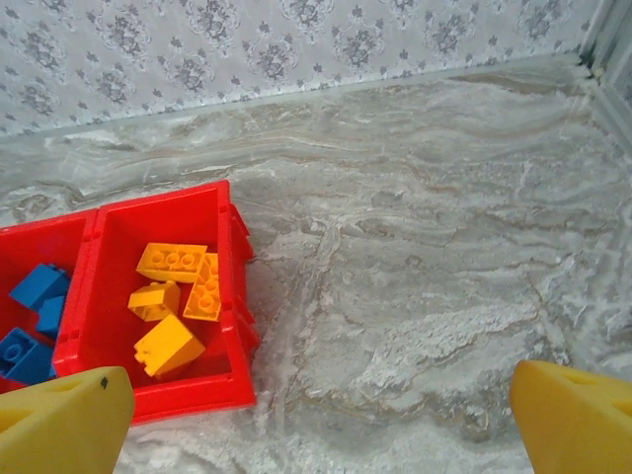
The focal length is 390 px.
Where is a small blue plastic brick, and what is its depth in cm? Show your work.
Location: (25, 357)
Edge pixels: (20, 381), (28, 336)
Span in the image = √((28 - 20)² + (381 - 336)²) = 46 px
Actual span ≈ 3.6 cm
Depth = focal length × actual span / span in the image = 390 × 3.6 / 46 = 30.5 cm
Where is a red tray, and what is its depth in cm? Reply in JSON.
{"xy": [100, 333], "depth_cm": 29.1}
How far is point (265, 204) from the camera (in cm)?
42.0
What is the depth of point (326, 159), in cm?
44.6
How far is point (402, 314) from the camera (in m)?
0.329
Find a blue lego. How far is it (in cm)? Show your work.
Location: (51, 310)
Edge pixels: (45, 335), (54, 297)
Span in the image = √((54 - 45)² + (335 - 297)²) = 39 px
Actual span ≈ 3.4 cm
Depth = focal length × actual span / span in the image = 390 × 3.4 / 39 = 34.0 cm
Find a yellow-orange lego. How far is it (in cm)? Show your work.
Location: (165, 262)
Edge pixels: (140, 261), (200, 264)
Span in the image = √((200 - 140)² + (264 - 261)²) = 60 px
Actual span ≈ 5.9 cm
Depth = focal length × actual span / span in the image = 390 × 5.9 / 60 = 38.4 cm
